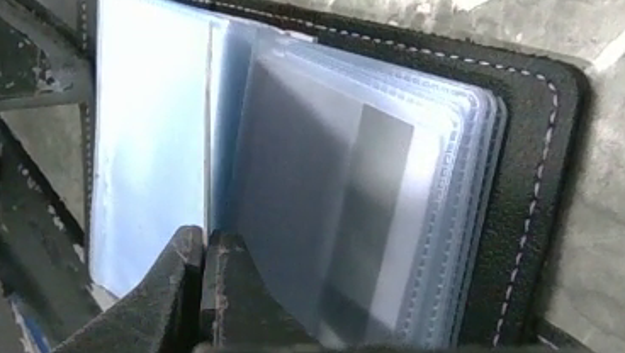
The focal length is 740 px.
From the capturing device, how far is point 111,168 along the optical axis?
218 mm

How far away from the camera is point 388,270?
13.6 centimetres

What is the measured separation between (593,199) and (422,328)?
0.037 meters

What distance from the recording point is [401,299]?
0.440ft

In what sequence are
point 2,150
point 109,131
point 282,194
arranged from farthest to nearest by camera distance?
point 2,150
point 109,131
point 282,194

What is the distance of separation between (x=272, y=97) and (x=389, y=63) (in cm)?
3.0

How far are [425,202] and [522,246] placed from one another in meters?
0.017

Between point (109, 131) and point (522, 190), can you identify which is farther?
point (109, 131)

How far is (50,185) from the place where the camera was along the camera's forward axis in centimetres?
29.7

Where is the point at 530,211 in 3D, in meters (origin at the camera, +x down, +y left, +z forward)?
(0.005, -0.034, 0.121)

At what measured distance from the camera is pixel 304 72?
14.9cm

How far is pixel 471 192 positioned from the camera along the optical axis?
0.406 feet

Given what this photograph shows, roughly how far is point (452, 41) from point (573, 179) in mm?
31

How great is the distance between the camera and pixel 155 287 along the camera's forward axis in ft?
0.356

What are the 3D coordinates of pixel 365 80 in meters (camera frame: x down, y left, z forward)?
(-0.018, -0.009, 0.136)

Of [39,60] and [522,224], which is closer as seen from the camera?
[522,224]

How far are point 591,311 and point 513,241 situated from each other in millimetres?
15

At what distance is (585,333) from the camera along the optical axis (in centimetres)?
12.1

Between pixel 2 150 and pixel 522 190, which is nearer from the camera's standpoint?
pixel 522 190

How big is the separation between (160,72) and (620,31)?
0.377ft

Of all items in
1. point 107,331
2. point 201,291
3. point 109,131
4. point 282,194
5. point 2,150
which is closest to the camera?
point 107,331

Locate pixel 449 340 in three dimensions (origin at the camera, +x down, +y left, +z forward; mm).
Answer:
(28, -23, 132)

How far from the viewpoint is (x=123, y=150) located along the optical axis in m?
0.210
